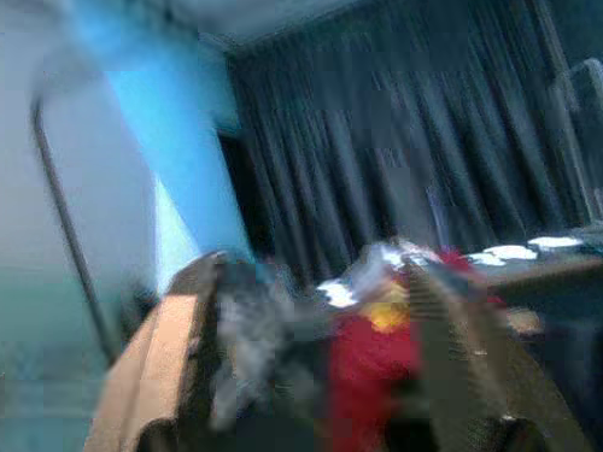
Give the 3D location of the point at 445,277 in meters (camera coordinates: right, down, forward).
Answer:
(0.033, 0.012, 0.114)

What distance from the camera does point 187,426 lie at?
0.070 m

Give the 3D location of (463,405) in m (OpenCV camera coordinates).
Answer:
(0.026, 0.029, 0.082)

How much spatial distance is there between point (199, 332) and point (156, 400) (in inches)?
0.56

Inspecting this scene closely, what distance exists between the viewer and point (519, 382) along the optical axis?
7.5 centimetres

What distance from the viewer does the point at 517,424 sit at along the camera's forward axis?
7.5cm

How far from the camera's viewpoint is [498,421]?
2.95 inches

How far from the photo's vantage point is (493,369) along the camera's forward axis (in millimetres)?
76

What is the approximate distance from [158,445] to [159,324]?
0.021 metres

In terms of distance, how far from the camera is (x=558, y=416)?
78 mm

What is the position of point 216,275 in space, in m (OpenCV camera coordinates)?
(-0.017, 0.010, 0.097)

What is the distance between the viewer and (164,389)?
0.240ft

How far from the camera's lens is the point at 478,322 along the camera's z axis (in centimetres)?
8.6

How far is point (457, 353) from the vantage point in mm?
82
